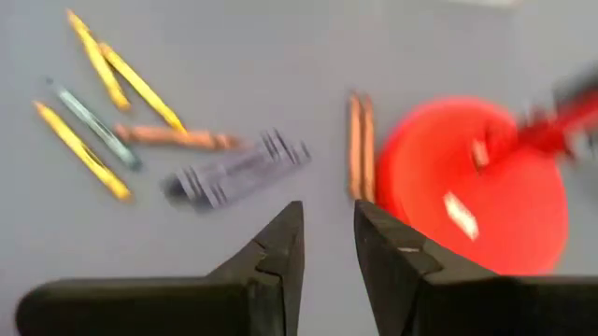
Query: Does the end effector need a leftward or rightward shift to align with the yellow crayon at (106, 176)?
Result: left
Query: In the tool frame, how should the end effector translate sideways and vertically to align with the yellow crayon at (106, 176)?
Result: left 5.5 in, down 0.8 in
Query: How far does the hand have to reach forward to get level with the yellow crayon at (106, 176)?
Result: 3.6 in
